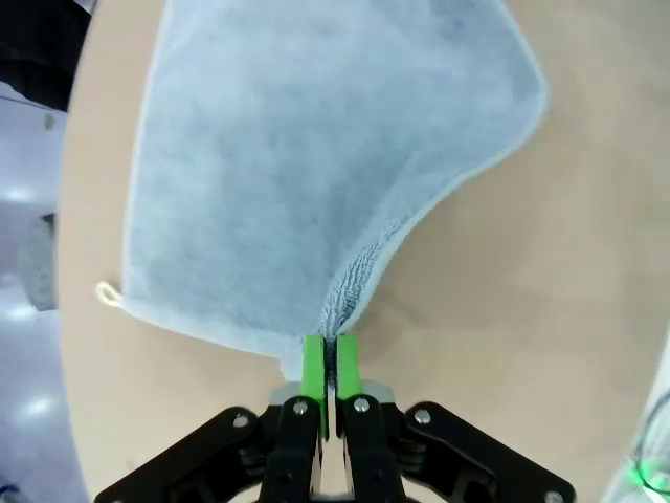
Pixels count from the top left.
distance camera to the spot at x=475, y=276:
25.4 cm.
camera-to-spot at x=233, y=371 distance:
29.9 cm.
the spot at x=516, y=259 depth from viewpoint:
24.7 cm.
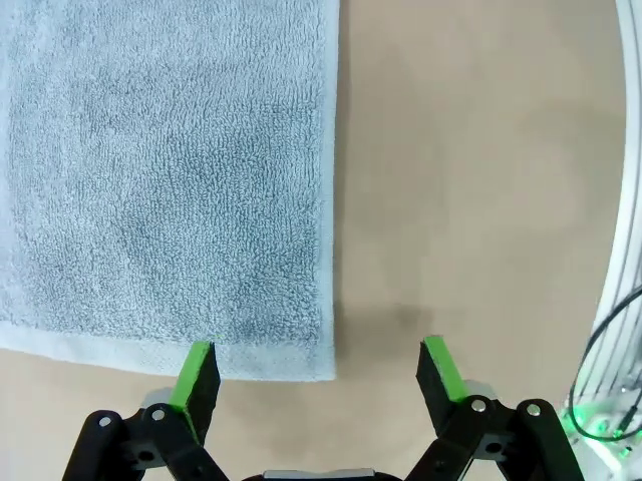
distance camera to the spot at x=506, y=199:
14.1 cm.
camera-to-spot at x=383, y=379 distance:
16.3 cm.
the spot at x=195, y=457 depth from viewpoint:
7.5 cm.
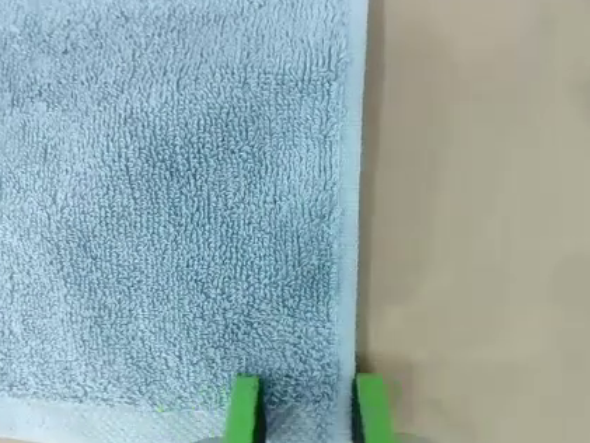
distance camera to the spot at x=540, y=75:
13.4 cm.
camera-to-spot at x=140, y=166 distance:
14.2 cm.
the spot at x=189, y=268 depth from viewpoint:
14.7 cm.
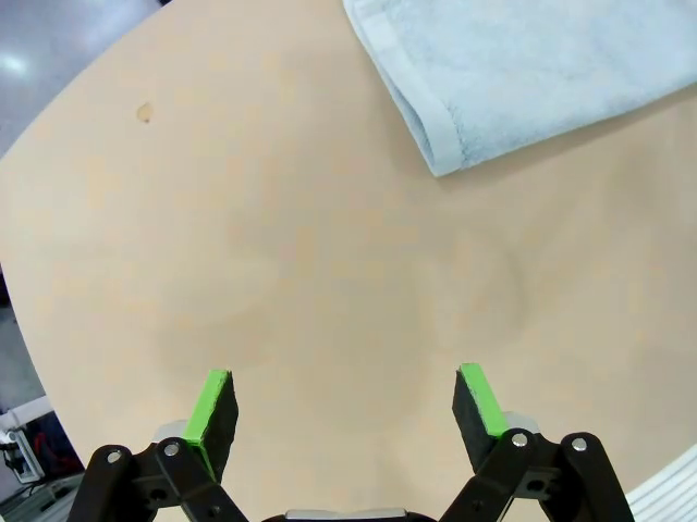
distance camera to the spot at x=315, y=346:
27.9 cm.
camera-to-spot at x=558, y=278 distance:
25.4 cm.
the spot at x=337, y=166 depth from viewpoint:
27.0 cm.
